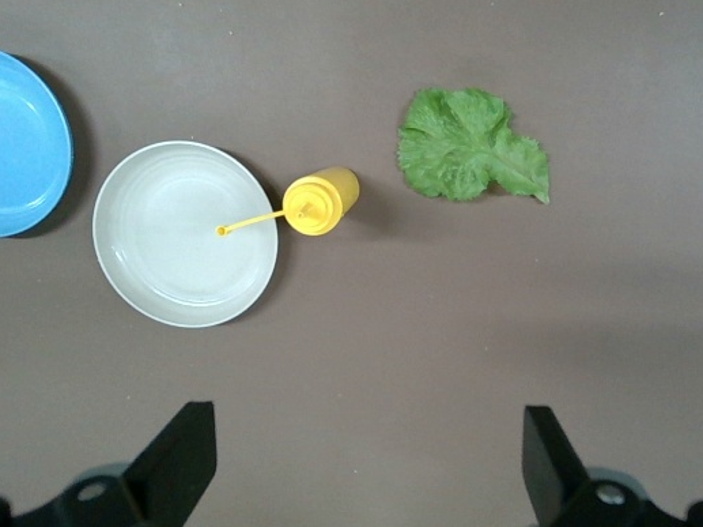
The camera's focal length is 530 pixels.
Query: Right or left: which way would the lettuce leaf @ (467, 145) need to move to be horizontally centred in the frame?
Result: left
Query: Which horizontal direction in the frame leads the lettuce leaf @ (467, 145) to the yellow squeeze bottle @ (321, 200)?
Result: left
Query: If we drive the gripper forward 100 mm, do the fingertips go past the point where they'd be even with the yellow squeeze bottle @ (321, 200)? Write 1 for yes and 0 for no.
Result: 0
